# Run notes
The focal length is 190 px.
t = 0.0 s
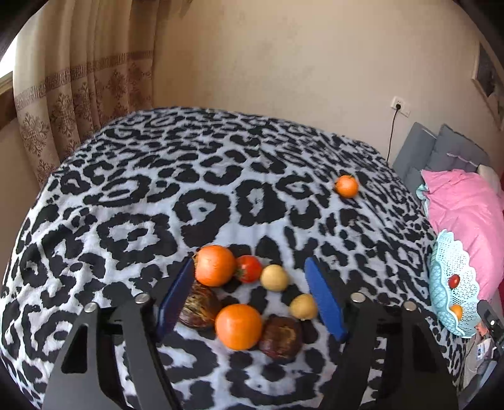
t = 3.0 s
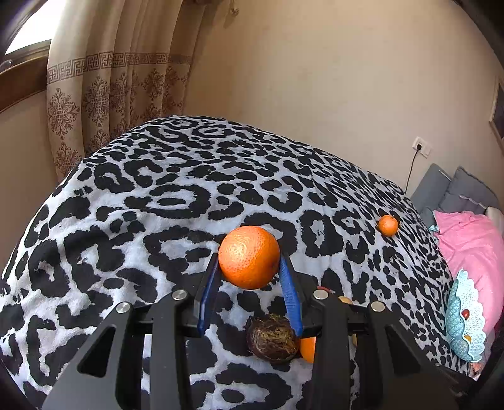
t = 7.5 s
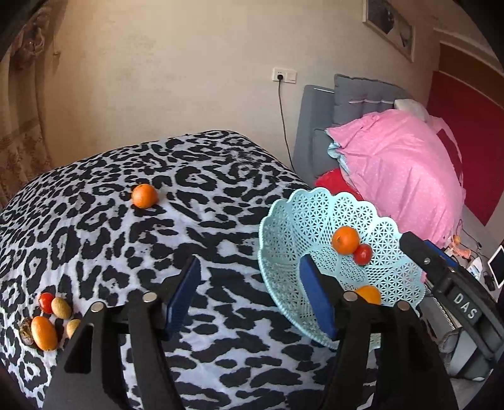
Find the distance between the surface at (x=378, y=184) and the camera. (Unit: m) 0.842
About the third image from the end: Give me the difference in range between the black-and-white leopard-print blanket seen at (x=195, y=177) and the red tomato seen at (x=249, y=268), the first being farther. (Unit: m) 0.085
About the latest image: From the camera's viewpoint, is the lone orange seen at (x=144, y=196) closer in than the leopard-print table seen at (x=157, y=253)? no
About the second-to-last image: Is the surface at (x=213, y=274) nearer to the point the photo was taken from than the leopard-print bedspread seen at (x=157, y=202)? yes
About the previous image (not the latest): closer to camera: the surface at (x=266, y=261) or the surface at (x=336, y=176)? surface at (x=266, y=261)
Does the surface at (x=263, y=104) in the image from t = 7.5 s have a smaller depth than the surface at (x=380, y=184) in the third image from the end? no
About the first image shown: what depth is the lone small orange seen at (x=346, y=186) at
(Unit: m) 0.279
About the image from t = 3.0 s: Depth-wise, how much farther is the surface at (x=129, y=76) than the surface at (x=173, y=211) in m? 0.281
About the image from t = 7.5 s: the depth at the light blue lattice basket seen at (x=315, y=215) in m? 0.262
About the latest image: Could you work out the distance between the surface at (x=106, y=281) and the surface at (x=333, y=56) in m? 1.667
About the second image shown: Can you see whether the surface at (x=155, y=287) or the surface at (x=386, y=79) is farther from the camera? surface at (x=386, y=79)
